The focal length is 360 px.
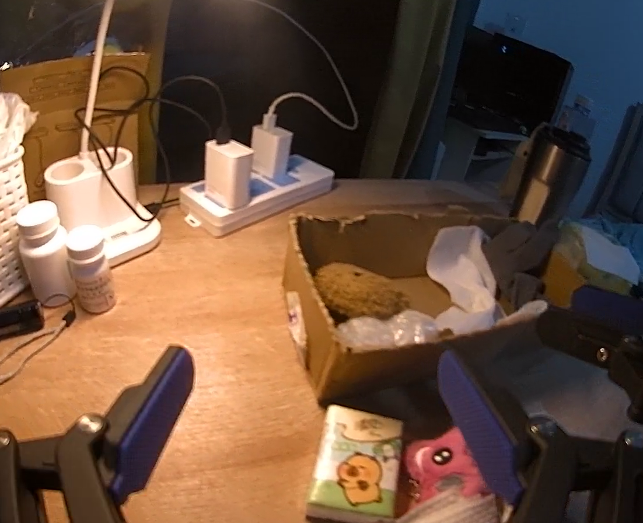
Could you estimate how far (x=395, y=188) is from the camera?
51.1 cm

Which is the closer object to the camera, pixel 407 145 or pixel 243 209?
pixel 243 209

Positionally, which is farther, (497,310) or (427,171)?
(427,171)

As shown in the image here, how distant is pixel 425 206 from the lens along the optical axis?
485mm

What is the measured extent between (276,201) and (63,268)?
23.0 centimetres

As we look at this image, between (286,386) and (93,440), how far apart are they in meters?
0.173

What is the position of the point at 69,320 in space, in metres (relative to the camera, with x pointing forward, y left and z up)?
(0.216, 0.188, -0.045)

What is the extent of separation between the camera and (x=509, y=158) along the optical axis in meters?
1.442

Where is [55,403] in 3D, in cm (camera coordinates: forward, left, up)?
(16.7, 16.8, -9.1)

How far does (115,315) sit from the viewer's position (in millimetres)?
237

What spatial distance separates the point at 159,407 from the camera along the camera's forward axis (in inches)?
3.27

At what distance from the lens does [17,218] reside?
18.2 cm

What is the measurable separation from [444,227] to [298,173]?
197mm

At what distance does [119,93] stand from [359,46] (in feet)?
2.582

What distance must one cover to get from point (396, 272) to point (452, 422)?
149 millimetres

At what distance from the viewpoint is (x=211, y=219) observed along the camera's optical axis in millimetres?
331

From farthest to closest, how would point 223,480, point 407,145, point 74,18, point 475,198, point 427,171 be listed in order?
point 427,171 > point 407,145 > point 475,198 > point 74,18 > point 223,480

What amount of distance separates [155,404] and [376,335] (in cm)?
15.4

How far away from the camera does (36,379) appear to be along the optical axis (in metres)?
0.173

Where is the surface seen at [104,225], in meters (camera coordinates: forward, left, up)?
(0.283, 0.199, 0.033)

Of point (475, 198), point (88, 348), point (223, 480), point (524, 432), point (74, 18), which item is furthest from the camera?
point (475, 198)

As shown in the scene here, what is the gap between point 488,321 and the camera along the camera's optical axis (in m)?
0.252

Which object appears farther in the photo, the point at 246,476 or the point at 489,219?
the point at 489,219
